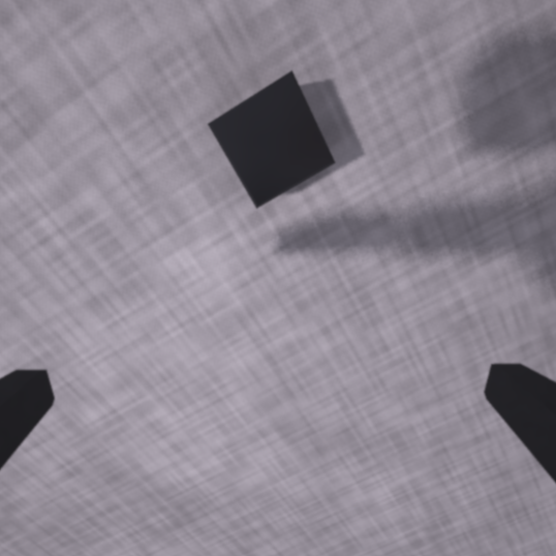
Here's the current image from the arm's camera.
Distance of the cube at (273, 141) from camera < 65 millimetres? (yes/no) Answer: No.
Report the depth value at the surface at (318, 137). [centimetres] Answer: About 13.3 centimetres.
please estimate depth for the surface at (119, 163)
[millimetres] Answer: About 167 millimetres from the camera.
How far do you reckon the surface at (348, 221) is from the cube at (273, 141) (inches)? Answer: 2.7 inches or so.
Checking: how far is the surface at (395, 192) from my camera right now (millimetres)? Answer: Roughly 178 millimetres from the viewpoint.
